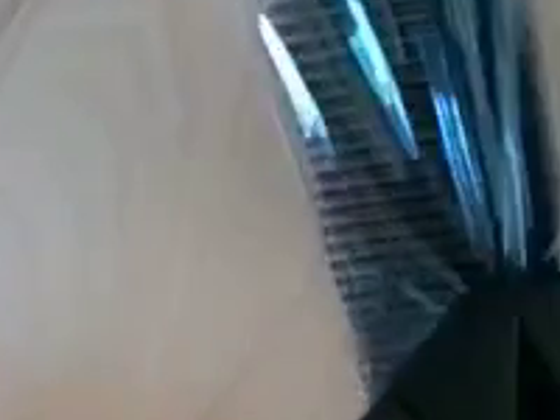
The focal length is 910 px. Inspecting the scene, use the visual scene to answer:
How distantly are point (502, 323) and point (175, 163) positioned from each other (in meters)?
0.047

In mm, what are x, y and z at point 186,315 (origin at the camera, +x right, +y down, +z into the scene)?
(-12, 14, 124)

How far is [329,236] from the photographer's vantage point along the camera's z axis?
11.4 cm

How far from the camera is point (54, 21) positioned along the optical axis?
4.48 inches

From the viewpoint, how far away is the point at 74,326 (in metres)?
0.128

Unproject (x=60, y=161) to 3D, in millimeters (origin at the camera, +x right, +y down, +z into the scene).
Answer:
(-27, -6, 120)

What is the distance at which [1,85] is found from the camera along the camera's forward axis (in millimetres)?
118

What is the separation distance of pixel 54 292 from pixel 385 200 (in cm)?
4.7

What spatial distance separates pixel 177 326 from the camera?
12.5cm

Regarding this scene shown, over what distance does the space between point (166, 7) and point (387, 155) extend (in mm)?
31

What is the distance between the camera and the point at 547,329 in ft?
0.288

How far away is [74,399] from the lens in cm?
13.3

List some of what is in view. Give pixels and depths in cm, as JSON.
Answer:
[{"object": "wrapped stick", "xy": [483, 239], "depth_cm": 10.7}]

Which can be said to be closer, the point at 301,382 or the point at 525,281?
the point at 525,281

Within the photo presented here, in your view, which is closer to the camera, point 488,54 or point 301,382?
point 488,54

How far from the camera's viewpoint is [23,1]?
0.373 feet

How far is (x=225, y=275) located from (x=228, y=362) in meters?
0.013
